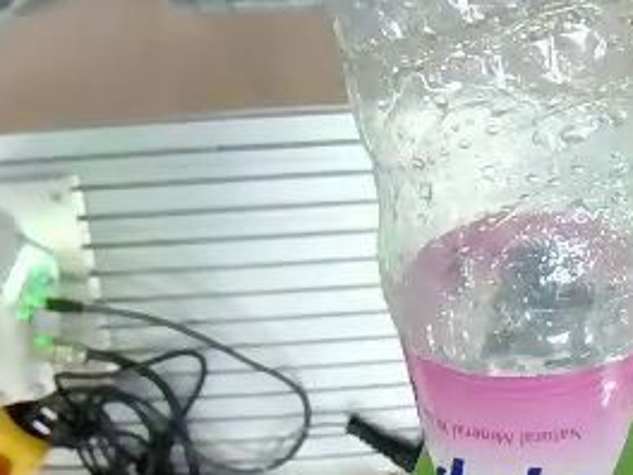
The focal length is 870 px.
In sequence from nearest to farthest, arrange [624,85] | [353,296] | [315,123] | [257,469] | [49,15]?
[624,85], [49,15], [315,123], [353,296], [257,469]

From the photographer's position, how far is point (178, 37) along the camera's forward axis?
60.2 cm

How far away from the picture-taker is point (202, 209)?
2.681ft

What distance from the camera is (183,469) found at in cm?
94.1

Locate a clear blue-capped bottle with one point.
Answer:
[514,166]

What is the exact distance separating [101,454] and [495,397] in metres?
0.884

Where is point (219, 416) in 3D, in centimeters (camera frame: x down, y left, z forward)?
(19.0, 10.7, 91.9)

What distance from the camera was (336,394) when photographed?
90.5cm

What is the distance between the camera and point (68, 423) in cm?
89.3

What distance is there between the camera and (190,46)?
605 mm

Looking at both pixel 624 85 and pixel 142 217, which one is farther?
pixel 142 217

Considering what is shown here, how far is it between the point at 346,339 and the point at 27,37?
0.441 metres

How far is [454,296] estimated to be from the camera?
0.102 meters

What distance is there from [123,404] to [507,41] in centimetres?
86.4

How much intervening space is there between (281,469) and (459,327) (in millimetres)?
886

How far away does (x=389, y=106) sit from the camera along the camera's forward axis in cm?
9.8

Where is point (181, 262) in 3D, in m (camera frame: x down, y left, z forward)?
(0.025, 0.132, 0.840)

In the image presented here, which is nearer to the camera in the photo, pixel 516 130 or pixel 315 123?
pixel 516 130
